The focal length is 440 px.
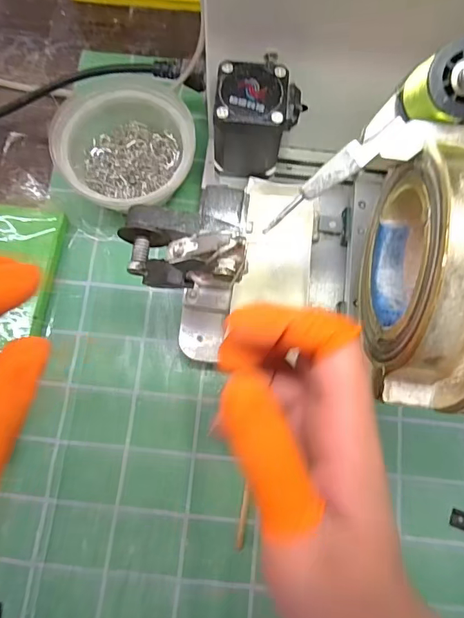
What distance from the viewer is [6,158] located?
0.356 meters

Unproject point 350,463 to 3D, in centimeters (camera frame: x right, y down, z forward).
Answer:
(4.3, 5.6, 16.2)

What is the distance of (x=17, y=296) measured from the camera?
159 millimetres

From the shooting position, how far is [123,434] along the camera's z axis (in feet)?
1.003

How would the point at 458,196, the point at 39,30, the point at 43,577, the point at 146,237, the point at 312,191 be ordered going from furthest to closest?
the point at 39,30, the point at 43,577, the point at 146,237, the point at 312,191, the point at 458,196

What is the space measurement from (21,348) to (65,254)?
19.6 cm

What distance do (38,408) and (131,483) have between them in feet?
0.269

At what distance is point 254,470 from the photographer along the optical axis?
0.502ft

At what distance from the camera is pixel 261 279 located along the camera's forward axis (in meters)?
0.311

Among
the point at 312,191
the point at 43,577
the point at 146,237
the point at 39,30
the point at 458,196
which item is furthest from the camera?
the point at 39,30

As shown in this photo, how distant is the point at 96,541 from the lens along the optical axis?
0.953 feet

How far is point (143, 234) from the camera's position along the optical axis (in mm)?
205

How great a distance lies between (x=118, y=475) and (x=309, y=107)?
281 millimetres

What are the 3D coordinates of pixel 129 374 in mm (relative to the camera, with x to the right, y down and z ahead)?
(-73, 46, 316)

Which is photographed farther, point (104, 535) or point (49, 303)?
point (49, 303)

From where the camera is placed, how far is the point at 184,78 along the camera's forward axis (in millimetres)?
313

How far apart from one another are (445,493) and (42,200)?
1.189 feet

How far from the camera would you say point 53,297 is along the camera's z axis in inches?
12.76

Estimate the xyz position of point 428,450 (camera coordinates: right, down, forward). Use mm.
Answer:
(138, 99, 312)

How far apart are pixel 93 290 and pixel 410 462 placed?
0.849ft

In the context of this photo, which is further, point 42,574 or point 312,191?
point 42,574

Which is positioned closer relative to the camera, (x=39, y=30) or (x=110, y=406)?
(x=110, y=406)

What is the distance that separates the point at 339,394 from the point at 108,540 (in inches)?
8.19
